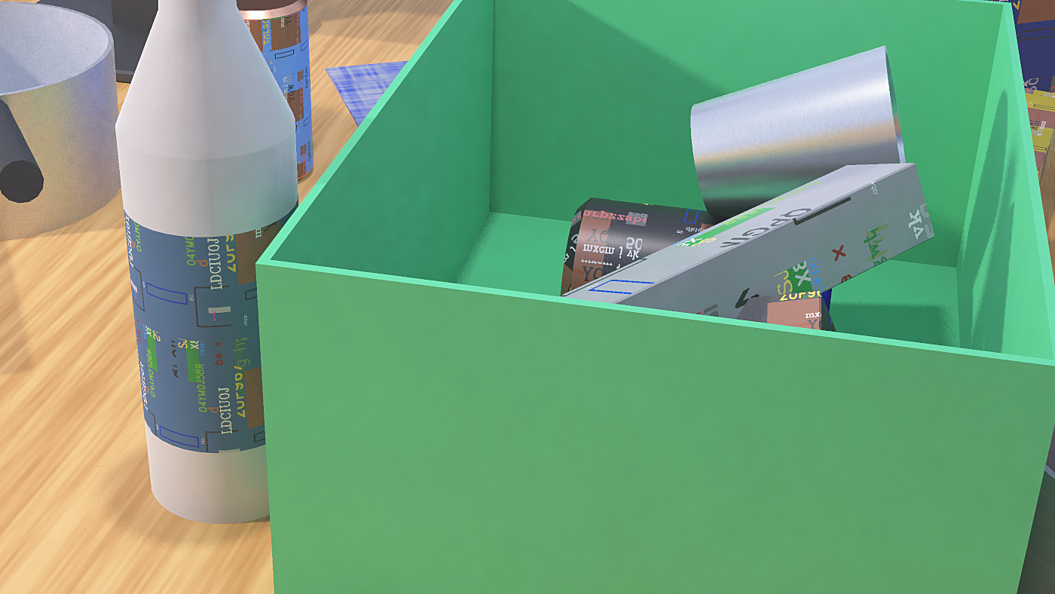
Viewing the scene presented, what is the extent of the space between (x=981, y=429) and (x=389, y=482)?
23.2cm

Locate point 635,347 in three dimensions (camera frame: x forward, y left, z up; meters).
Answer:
(0.610, -0.040, -0.019)

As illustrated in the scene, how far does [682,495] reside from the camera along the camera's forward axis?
638mm

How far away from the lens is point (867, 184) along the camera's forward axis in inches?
28.53

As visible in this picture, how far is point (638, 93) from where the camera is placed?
3.240 feet

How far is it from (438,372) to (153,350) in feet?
0.54

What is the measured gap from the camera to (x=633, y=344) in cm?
61.0

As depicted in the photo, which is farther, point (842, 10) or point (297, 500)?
point (842, 10)

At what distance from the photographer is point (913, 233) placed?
2.421 ft

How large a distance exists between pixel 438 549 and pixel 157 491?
17.1 centimetres

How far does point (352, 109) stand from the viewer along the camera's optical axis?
1.19m

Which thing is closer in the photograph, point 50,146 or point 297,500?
point 297,500

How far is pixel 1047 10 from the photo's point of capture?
3.806ft

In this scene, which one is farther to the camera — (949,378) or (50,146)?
(50,146)

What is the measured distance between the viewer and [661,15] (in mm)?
961

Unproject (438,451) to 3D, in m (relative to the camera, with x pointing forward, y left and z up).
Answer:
(0.651, 0.035, -0.061)

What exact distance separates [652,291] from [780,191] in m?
0.18

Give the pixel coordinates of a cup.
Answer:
(795,131)
